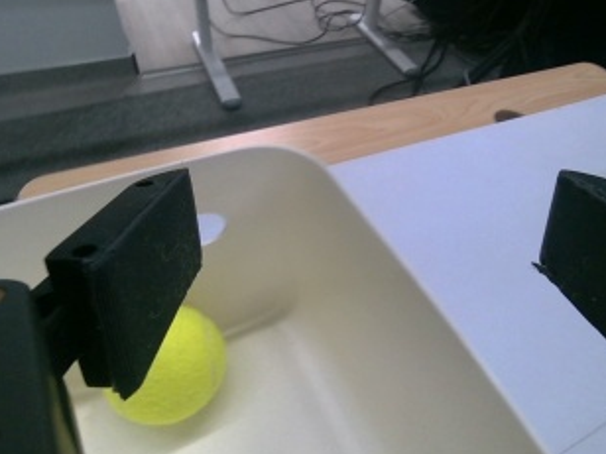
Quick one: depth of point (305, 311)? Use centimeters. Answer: 29.7 centimeters.
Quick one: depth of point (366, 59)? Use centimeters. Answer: 190.5 centimeters.
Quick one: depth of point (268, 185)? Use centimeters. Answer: 23.2 centimeters.
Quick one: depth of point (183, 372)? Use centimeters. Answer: 23.9 centimeters.
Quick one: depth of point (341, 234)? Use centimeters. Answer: 21.2 centimeters.
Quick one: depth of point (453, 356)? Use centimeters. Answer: 15.9 centimeters.
